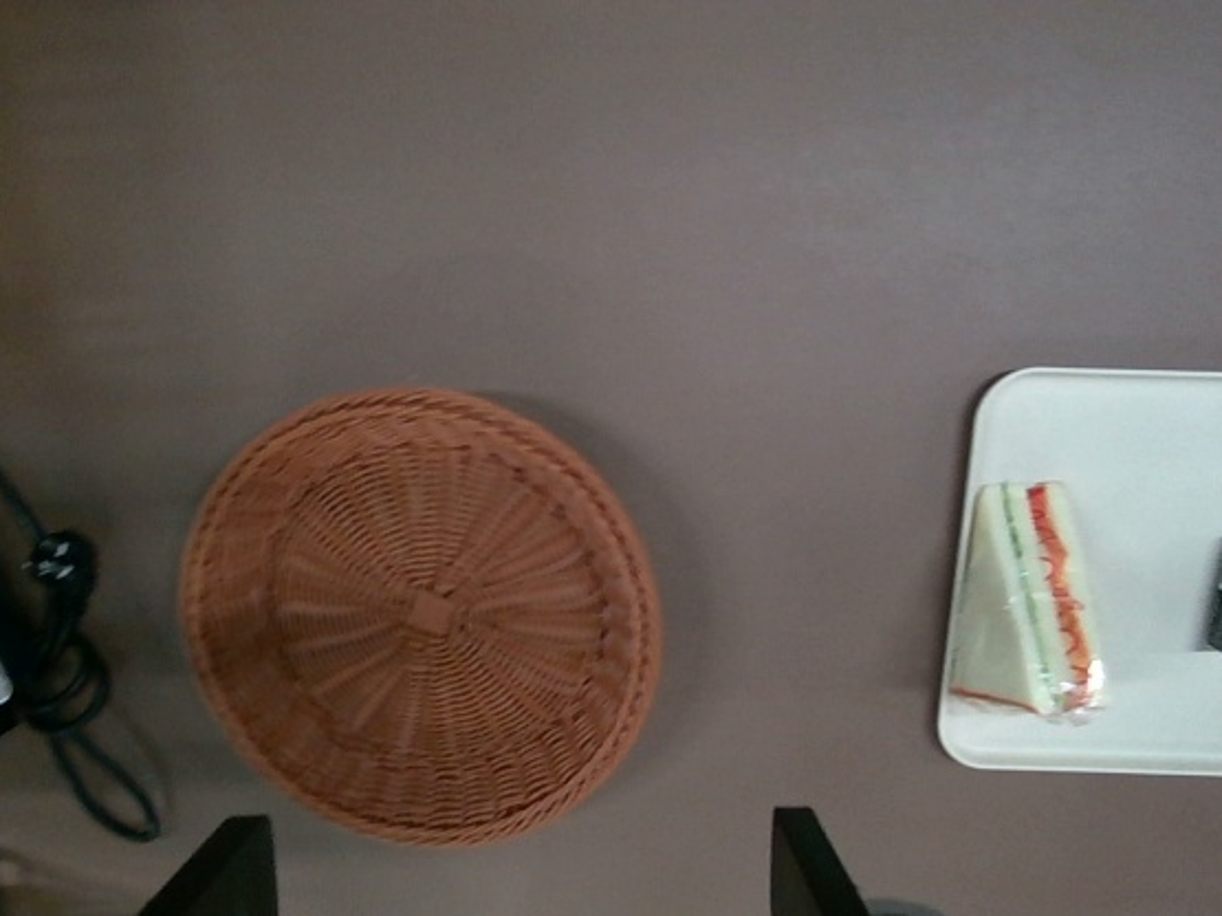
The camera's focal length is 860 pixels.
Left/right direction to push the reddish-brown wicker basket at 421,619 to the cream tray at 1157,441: right.
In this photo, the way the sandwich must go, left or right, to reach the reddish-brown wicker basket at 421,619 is left.
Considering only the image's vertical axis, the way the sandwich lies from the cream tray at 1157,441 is down.
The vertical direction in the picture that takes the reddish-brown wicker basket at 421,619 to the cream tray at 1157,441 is up.
